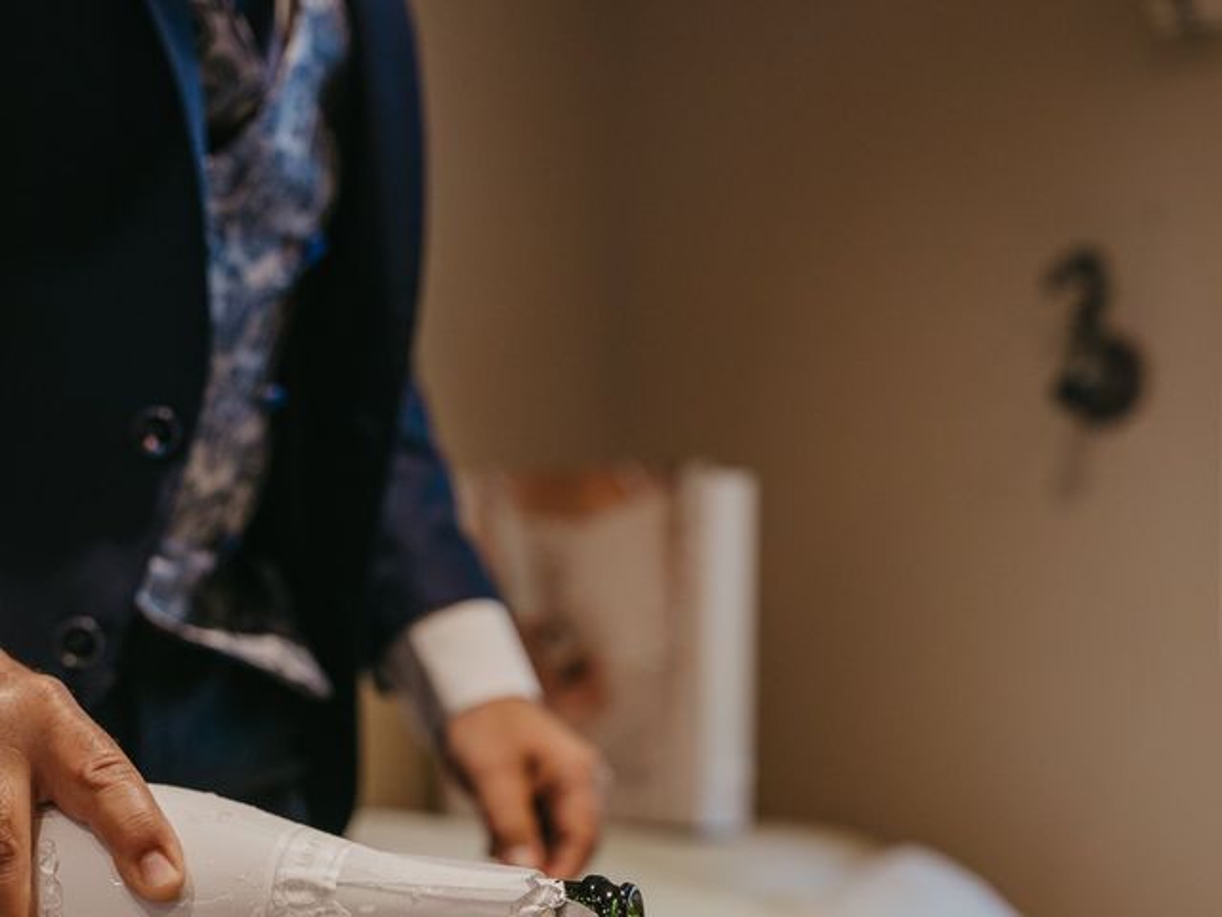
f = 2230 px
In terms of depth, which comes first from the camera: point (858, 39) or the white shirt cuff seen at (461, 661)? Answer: the white shirt cuff seen at (461, 661)
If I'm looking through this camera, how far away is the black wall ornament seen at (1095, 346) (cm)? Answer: 196.8cm
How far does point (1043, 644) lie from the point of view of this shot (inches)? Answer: 79.4in
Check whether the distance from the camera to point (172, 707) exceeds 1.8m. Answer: nope
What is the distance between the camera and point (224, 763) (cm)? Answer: 107.1cm
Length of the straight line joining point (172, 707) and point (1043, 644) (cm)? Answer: 113.8cm
